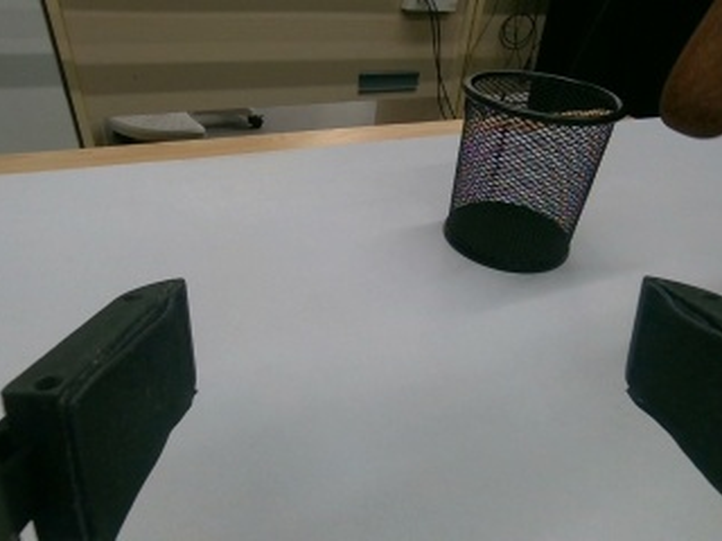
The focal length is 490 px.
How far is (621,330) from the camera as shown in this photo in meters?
0.26

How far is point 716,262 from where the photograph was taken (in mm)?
327

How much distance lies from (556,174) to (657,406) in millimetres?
204

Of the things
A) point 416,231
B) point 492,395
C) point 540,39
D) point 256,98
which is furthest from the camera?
point 540,39

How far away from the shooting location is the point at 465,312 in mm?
265

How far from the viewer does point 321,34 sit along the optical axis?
55.03 inches

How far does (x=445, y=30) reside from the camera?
153.7cm

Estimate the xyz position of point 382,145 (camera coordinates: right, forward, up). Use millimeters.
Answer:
(20, 463, 118)

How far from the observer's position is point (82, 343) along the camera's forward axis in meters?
0.07

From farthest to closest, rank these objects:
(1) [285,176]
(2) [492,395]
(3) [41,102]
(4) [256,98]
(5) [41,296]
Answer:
(4) [256,98], (3) [41,102], (1) [285,176], (5) [41,296], (2) [492,395]

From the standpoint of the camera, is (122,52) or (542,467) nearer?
(542,467)

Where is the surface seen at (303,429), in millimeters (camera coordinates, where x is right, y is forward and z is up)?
(-23, 197, -64)

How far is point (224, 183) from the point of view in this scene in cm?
37.2

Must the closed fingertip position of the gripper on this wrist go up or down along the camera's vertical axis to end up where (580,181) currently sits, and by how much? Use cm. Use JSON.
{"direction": "up", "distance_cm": 5.7}

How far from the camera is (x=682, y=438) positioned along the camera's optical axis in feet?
0.26

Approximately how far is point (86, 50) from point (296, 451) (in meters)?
1.36

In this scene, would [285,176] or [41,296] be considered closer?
[41,296]

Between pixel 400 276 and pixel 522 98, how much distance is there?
142 millimetres

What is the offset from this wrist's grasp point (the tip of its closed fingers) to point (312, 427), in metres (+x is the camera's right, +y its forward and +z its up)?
(-0.028, 0.084, -0.056)

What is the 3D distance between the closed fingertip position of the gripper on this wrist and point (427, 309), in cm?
15.5

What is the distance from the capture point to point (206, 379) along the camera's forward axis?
214 mm

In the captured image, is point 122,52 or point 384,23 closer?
point 122,52

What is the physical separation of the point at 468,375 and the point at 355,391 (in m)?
0.05

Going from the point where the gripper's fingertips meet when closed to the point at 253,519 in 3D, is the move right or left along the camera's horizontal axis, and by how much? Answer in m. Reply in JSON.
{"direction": "left", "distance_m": 0.045}

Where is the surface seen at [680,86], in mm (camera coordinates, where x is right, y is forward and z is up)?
(118, 181, 68)

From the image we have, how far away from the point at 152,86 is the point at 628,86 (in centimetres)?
125.1

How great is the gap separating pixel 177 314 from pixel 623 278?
0.29 metres
